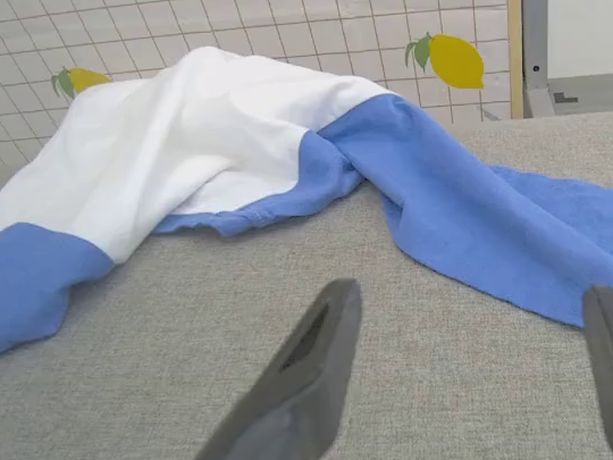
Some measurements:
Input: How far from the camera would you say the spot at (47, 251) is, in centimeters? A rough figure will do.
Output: 31
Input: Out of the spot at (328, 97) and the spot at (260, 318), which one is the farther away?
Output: spot at (328, 97)
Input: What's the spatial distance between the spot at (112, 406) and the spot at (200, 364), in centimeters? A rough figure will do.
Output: 4
